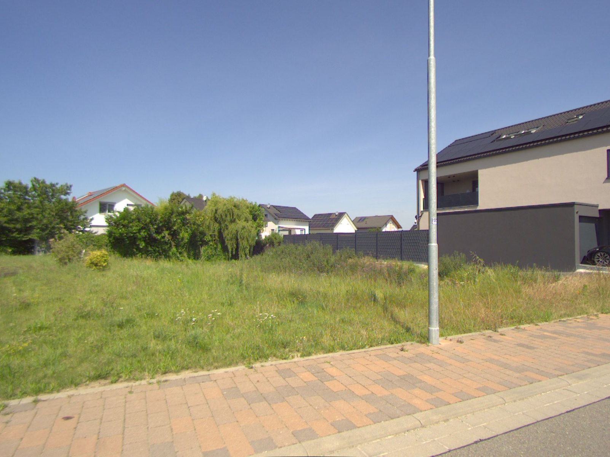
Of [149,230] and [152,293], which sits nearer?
[152,293]

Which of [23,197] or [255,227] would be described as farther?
[255,227]

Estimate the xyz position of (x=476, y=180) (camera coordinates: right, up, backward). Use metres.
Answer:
(10.96, 2.97, -23.78)

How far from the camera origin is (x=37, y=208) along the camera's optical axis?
3101cm

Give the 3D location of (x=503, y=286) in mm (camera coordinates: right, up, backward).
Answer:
(4311, -1217, -8035)

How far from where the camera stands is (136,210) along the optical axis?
3506cm

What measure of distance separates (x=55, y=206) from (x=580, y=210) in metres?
37.5

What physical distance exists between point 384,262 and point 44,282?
18144 mm

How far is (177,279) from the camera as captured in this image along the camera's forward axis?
32.6 ft

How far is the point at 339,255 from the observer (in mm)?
29348

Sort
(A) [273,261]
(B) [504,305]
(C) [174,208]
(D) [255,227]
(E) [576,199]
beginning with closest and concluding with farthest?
1. (B) [504,305]
2. (E) [576,199]
3. (A) [273,261]
4. (C) [174,208]
5. (D) [255,227]

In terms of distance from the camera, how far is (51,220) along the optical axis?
30.7 metres

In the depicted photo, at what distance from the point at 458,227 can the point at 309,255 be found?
37.7ft

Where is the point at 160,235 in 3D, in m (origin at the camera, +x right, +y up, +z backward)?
(-14.07, -0.63, -36.86)

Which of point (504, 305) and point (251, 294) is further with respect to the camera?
point (251, 294)

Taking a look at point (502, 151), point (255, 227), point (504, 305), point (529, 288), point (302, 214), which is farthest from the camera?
point (302, 214)

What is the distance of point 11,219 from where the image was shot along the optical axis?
30945 millimetres

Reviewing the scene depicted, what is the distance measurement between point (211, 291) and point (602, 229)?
20119mm

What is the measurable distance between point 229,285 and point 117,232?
29100 millimetres

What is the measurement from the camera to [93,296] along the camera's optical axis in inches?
304

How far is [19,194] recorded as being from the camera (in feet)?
104

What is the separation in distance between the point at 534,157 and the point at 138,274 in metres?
20.9

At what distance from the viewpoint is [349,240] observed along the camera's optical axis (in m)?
31.2
